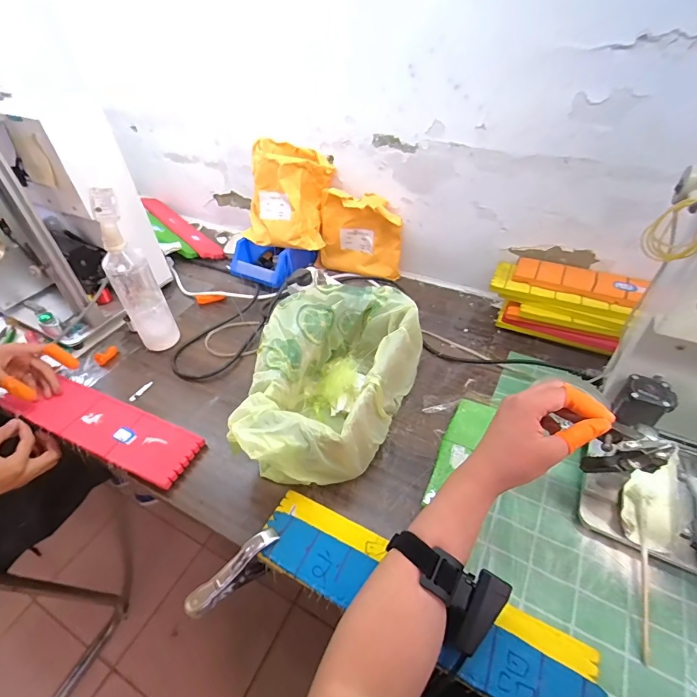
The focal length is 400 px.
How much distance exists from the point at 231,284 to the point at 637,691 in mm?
821

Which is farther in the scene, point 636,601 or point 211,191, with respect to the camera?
point 211,191

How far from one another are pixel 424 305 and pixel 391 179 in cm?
23.6

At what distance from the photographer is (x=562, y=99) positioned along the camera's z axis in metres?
0.538

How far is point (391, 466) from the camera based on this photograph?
524 mm

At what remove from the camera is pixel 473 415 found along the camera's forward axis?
0.561 meters

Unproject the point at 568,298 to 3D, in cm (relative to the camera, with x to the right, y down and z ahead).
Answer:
(33.8, -7.7, 61.1)

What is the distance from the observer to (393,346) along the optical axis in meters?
0.538

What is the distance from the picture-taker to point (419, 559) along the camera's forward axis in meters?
0.357

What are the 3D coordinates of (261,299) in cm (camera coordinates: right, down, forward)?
(-17.2, -9.6, 77.9)

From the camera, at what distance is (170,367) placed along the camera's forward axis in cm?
66.6

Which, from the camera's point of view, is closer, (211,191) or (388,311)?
(388,311)

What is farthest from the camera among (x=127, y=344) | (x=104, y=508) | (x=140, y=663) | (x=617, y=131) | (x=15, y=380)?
(x=104, y=508)

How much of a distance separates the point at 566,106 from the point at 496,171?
117 millimetres

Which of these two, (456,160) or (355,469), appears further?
(456,160)

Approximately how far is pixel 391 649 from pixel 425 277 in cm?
62.9

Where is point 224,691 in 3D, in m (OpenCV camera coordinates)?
(-0.278, 0.771, 0.891)

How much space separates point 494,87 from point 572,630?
0.674 meters

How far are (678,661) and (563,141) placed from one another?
24.17 inches

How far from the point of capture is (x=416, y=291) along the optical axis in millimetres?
773

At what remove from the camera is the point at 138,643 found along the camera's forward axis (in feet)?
3.127

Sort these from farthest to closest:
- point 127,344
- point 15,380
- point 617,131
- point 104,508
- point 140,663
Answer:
point 104,508, point 140,663, point 127,344, point 15,380, point 617,131

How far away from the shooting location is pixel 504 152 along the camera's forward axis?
0.606 m
